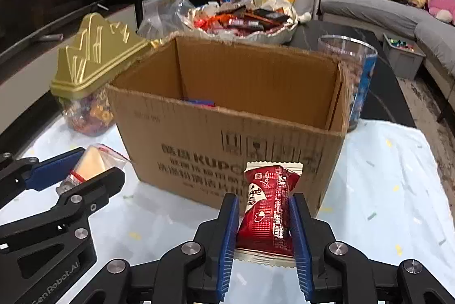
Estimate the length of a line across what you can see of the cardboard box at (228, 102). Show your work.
Actual span ≈ 20.6 cm
Edges: (216, 207), (236, 42)
Span in pixels = √((236 − 216)² + (207 − 42)²) = 166 px
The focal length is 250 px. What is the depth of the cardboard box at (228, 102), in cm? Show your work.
Depth = focal length × actual span ÷ span in pixels = 250 × 20.6 ÷ 166 = 31.0 cm
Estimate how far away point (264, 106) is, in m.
0.353
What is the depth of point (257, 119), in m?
0.185
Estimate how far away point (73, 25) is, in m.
1.120
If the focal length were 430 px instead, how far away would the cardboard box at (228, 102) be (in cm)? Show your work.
Depth = focal length × actual span ÷ span in pixels = 430 × 20.6 ÷ 166 = 53.4 cm
